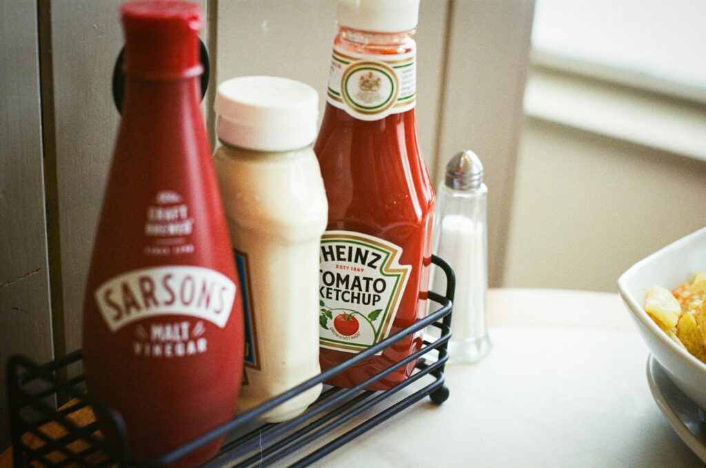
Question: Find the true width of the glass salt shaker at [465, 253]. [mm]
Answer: 28 mm

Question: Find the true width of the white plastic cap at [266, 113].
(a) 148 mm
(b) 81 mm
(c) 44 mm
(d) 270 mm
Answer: (c)

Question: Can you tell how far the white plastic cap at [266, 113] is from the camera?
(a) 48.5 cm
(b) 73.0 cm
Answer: (a)

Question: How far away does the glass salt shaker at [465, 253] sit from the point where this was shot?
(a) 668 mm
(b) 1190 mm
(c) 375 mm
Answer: (a)

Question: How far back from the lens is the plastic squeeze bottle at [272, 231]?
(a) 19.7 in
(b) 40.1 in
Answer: (a)

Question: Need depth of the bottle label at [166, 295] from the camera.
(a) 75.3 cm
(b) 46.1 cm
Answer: (b)

